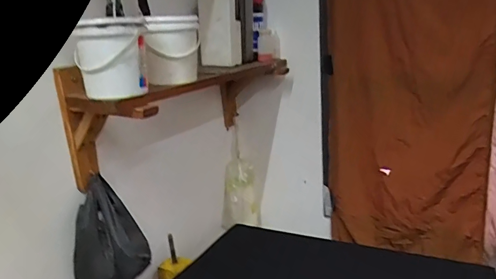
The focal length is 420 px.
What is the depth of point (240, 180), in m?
1.305
